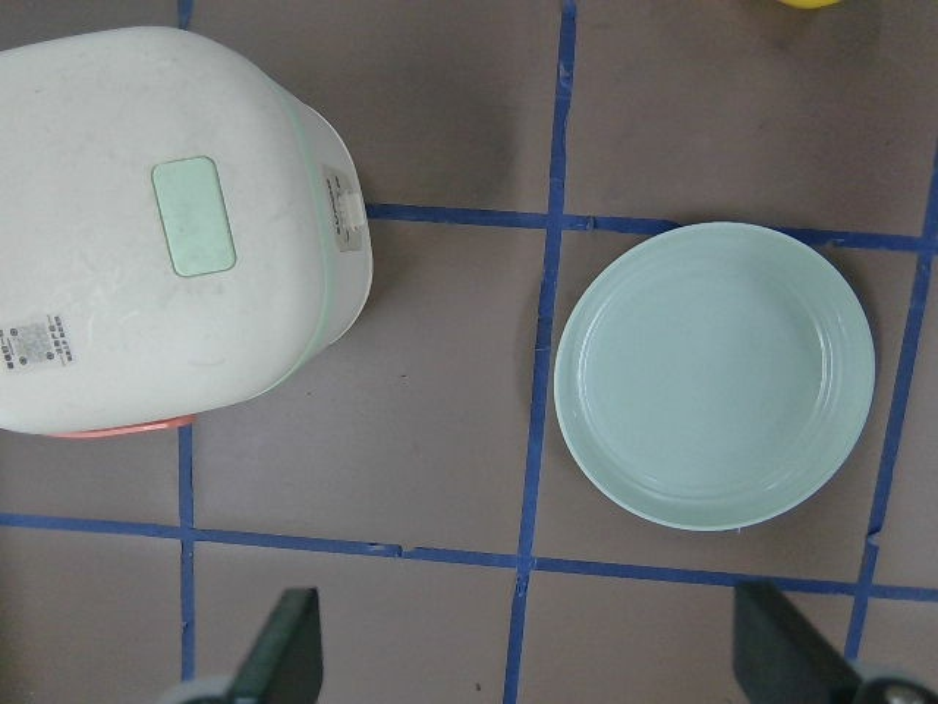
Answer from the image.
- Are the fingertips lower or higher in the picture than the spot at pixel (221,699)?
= higher
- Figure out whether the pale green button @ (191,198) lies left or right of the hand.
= left
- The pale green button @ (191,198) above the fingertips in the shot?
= yes
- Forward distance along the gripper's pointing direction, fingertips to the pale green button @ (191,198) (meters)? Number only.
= 0.120
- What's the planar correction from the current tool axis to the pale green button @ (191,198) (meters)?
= left: 0.124, up: 0.109
